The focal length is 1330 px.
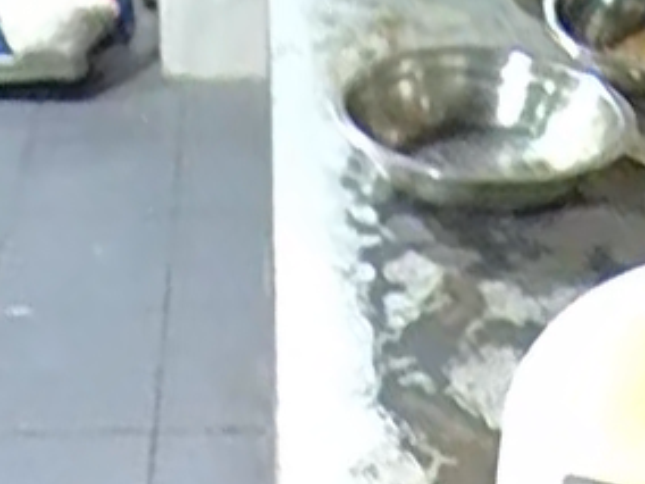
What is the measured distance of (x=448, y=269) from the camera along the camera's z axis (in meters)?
0.83

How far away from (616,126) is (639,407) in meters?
0.27

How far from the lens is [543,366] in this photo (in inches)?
26.98

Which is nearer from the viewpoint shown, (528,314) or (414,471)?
(414,471)

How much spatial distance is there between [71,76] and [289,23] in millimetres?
1365

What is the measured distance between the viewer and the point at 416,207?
0.89m

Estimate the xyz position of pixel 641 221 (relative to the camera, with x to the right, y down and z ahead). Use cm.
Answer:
(21.1, -1.3, 88.2)

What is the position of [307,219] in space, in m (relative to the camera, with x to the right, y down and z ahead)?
(-0.010, -0.015, 0.886)

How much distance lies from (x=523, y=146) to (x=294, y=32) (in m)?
0.25

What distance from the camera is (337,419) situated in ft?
2.32

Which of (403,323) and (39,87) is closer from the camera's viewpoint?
(403,323)

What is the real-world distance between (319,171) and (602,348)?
0.989 ft

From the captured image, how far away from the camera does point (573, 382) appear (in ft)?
2.22

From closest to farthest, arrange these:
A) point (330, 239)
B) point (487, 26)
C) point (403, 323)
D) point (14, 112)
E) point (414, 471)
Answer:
point (414, 471), point (403, 323), point (330, 239), point (487, 26), point (14, 112)

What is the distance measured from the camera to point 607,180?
914mm

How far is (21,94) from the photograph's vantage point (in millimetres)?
2390

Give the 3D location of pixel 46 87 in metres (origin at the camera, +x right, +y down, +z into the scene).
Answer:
(-0.500, -0.280, 2.410)

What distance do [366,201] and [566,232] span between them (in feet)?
0.44

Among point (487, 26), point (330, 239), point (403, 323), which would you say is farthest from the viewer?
point (487, 26)

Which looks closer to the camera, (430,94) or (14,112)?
(430,94)

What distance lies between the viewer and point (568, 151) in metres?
0.90

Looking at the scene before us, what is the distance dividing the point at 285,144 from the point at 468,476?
0.38 m

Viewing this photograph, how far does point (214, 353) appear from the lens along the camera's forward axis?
2152 millimetres
